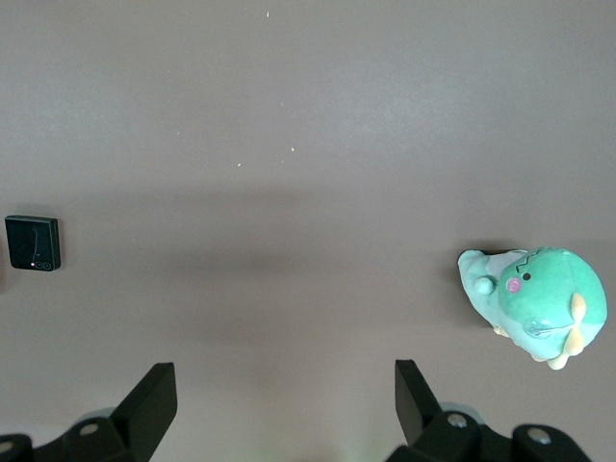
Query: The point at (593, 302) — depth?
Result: The estimated depth of the point at (593, 302) from the camera is 14.8 in.
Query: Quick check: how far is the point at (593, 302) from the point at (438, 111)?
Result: The direct distance between the point at (593, 302) and the point at (438, 111) works out to 11.6 in.
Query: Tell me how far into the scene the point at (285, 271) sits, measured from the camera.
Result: The point at (285, 271) sits 22.6 in from the camera.
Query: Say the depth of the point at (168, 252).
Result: The point at (168, 252) is at a depth of 22.8 in.
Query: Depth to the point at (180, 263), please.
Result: The distance from the camera to the point at (180, 263) is 22.9 in.
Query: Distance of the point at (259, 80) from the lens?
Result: The distance between the lens and the point at (259, 80) is 20.2 in.
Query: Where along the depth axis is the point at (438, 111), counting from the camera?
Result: The photo places the point at (438, 111) at a depth of 20.1 in.
